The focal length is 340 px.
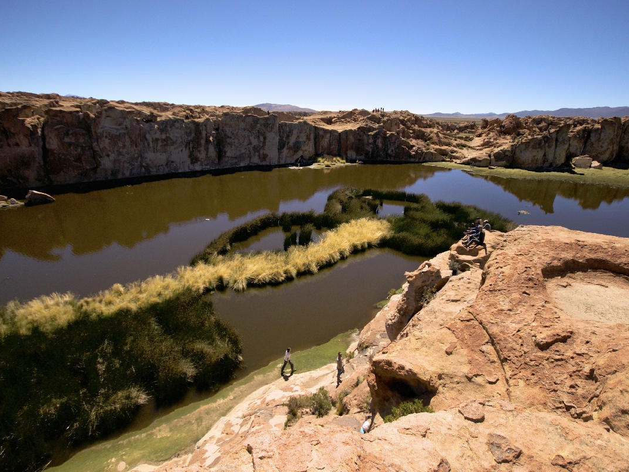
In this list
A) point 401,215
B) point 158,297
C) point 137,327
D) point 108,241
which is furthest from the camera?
point 401,215

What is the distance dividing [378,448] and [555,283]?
16.1 ft

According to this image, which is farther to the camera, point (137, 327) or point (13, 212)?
point (13, 212)

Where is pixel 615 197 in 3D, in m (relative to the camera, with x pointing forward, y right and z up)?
(31.26, 28.59, 3.66)

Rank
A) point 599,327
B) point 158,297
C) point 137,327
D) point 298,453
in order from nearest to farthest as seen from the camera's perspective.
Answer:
point 298,453, point 599,327, point 137,327, point 158,297

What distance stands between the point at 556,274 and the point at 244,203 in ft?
80.5

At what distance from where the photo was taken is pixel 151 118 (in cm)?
3409

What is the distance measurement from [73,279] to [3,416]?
862cm

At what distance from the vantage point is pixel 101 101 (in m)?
36.2

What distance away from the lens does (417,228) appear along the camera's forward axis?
837 inches

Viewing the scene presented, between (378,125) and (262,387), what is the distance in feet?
154

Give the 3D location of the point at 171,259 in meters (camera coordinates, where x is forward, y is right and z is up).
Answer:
(17.69, -7.19, -1.21)

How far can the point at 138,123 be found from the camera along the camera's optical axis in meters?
32.7

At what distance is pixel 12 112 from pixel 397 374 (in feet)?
109

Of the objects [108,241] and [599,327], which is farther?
[108,241]

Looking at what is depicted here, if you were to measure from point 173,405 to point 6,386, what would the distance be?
3939mm

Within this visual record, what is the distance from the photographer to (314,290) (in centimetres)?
1558

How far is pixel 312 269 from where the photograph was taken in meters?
16.9

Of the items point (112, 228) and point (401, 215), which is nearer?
point (112, 228)

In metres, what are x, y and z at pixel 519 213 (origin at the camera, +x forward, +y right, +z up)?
(26.07, 16.05, 1.73)

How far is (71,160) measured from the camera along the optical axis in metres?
29.6

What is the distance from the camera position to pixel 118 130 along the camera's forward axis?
3168cm

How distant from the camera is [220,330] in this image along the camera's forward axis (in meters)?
11.7
